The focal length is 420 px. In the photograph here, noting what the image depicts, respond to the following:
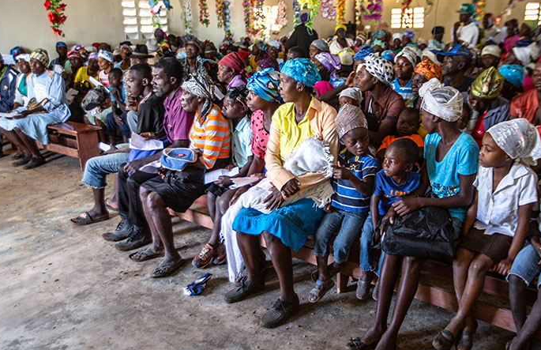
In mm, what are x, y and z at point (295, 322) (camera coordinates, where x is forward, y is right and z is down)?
(2685, 165, 949)

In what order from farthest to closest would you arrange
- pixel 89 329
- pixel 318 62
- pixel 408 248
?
pixel 318 62, pixel 89 329, pixel 408 248

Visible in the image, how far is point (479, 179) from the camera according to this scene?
240 centimetres

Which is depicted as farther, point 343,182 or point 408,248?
point 343,182

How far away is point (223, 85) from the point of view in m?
4.81

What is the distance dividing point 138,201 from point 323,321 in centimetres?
197

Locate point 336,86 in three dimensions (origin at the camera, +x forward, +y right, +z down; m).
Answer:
(4.50, 0.73, -0.97)

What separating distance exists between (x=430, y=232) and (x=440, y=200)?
0.82 feet

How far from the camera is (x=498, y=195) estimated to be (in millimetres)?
2289

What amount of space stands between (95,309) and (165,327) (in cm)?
59

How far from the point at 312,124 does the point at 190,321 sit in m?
1.55

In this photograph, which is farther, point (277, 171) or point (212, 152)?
point (212, 152)

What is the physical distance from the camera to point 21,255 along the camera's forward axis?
3.76 meters

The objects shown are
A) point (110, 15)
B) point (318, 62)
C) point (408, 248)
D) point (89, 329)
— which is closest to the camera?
point (408, 248)

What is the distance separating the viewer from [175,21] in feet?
49.6

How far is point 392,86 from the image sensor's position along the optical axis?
350 centimetres

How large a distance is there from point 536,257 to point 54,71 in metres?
6.58

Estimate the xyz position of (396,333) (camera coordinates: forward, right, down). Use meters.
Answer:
(2.31, 0.71, 0.88)

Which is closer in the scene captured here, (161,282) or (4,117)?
(161,282)

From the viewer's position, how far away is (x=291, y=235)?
8.73 feet

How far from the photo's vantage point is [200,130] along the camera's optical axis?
3.40 m

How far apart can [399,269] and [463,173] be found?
2.21 feet

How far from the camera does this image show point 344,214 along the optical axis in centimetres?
279
